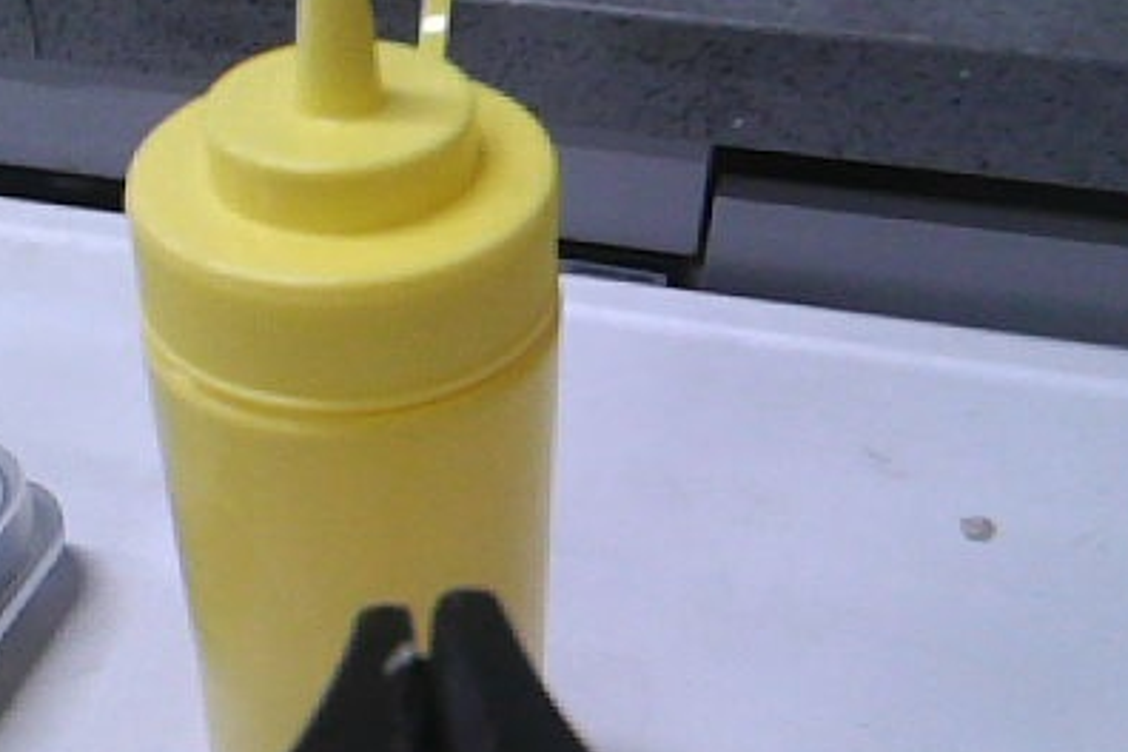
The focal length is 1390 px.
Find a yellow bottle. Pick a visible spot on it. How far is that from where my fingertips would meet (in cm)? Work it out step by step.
Where the fingertips would meet: at (455, 704), depth ≈ 11.7 cm
Yellow bottle: at (343, 215), depth ≈ 17.2 cm
Ahead = object depth − fingertip depth = 17.2 − 11.7 = 5.5 cm
Right of the fingertips ≈ -1.4 cm
Down from the fingertips ≈ -4.6 cm
Total distance = √(ahead² + right² + down²) = √(5.5² + (-1.4)² + (-4.6)²) = 7.3 cm
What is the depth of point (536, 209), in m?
0.179
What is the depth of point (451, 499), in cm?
19.1
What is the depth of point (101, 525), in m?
0.361
